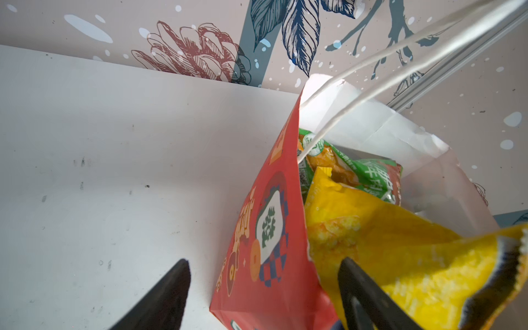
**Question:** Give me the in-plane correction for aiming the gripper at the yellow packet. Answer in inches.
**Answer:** 5.4 to the right, 1.3 down

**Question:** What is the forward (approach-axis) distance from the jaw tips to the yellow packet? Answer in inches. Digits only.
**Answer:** 0.4

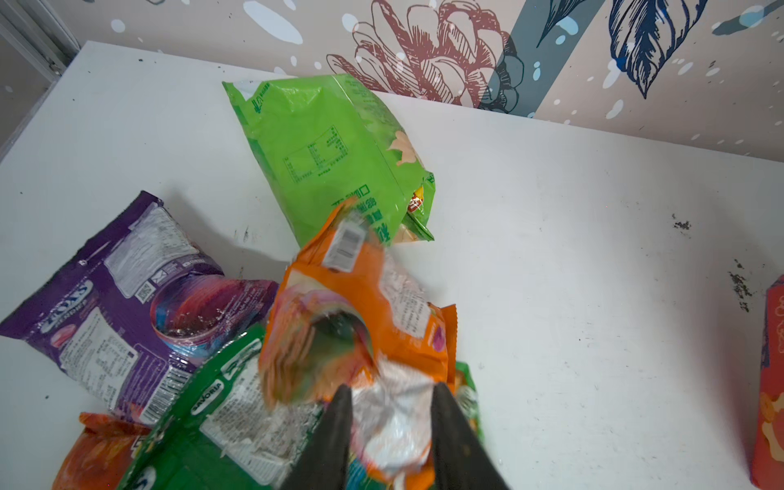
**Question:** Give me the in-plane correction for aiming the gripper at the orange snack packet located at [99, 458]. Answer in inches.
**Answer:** 7.1 to the left, 4.1 down

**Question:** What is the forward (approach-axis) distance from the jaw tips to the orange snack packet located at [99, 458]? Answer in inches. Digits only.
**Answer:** 1.5

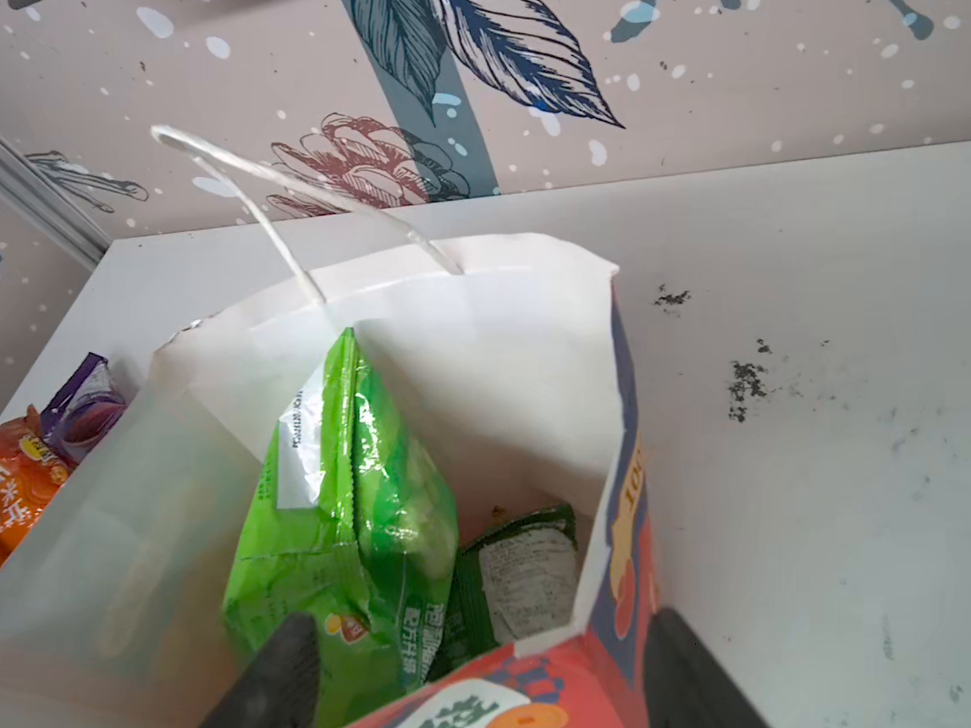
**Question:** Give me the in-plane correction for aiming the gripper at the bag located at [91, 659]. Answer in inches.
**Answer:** 5.6 to the left, 4.6 down

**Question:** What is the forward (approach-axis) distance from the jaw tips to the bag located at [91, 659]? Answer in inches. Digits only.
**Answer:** 2.9

